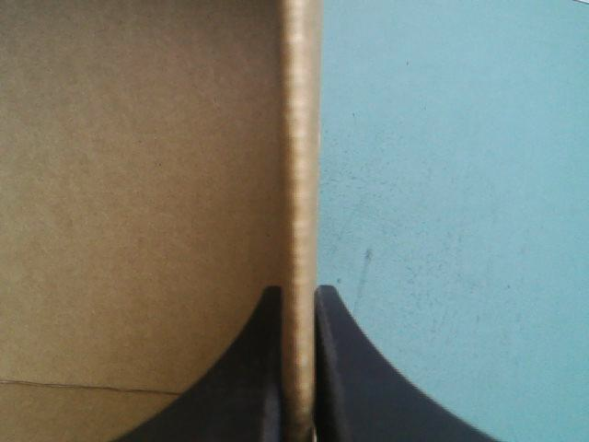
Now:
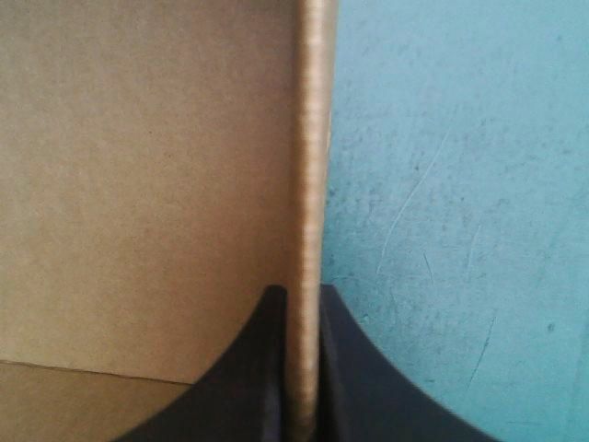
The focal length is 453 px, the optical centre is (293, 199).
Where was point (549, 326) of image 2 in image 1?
[339, 277]
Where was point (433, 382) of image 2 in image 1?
hidden
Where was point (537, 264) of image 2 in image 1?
[333, 240]
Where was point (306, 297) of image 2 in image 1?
moved
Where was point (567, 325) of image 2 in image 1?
[349, 277]
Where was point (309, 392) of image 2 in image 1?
moved
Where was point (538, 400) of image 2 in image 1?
hidden
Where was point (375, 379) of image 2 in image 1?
on the gripper
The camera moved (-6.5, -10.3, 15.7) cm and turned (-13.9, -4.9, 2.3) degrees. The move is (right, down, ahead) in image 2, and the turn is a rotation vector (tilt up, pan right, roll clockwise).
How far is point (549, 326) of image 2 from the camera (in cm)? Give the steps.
In image 1: (339, 277)
Lens distortion: small
Without the rotation = (339, 277) rotated by (13.9, 4.9, -2.3) degrees = (379, 164)
Parallax in x = 379 − 549 = -170 px
Pixels from centre = 379 − 293 = 86 px
Depth = (focal length × move right − pixels from centre × move ahead) ÷ parallax = (453 × (-6.5) − 86 × 15.7) ÷ (-170) = (-2944.5 − 1350.2) ÷ (-170) = -4294.7 ÷ (-170) = 25.3 cm
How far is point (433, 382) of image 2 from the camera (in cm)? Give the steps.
In image 1: hidden, so can't triangulate
Depth ≈ 25.3 cm
